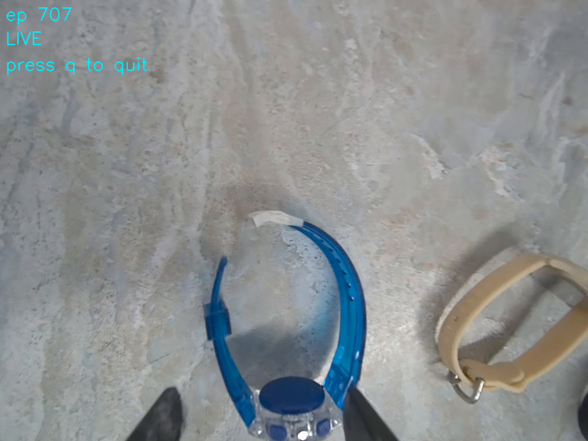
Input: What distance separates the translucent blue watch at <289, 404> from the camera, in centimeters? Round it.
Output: The camera is 13cm from the translucent blue watch at <289, 404>.
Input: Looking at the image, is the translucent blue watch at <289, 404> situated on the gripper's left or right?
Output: Right, judging by the image.
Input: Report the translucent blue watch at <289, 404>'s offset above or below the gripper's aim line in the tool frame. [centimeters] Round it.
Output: Estimate: 4cm down.
